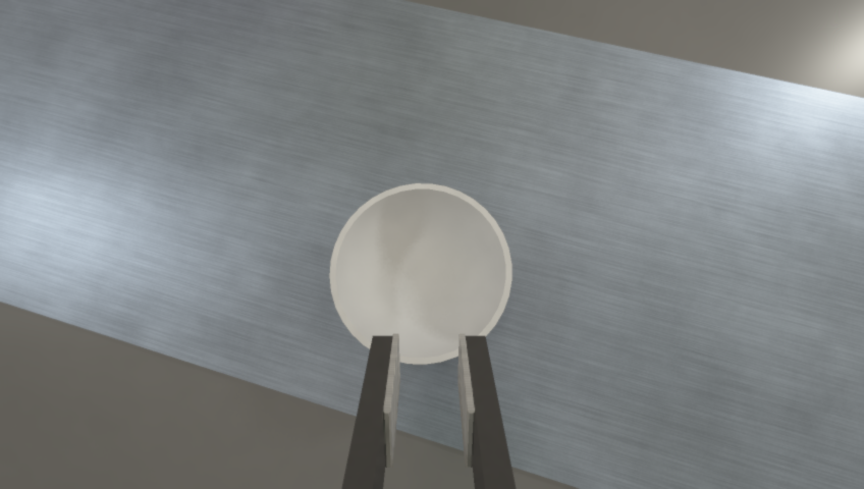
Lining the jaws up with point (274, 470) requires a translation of 3 in to the left and 4 in down.
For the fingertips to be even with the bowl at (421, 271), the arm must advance 4 in.
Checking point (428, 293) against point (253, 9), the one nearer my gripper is point (428, 293).
